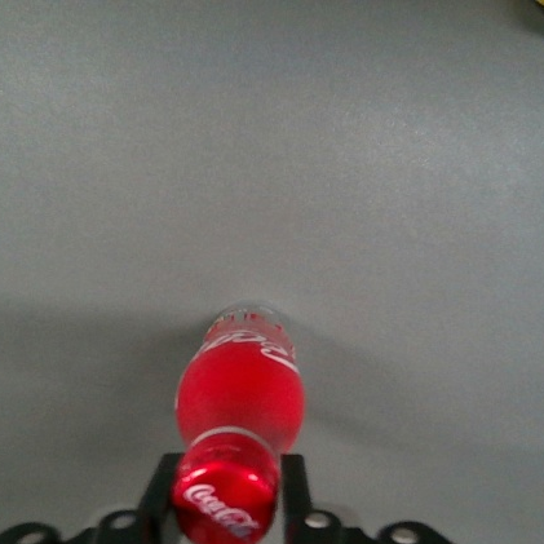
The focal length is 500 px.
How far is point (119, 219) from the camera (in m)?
0.29
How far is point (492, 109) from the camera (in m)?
0.28
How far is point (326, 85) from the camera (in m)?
0.28
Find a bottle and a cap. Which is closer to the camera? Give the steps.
Bottle: at (239, 403), depth ≈ 16.2 cm
Cap: at (224, 490), depth ≈ 12.2 cm
Compare the depths: 12.2 < 16.2
Closer: cap
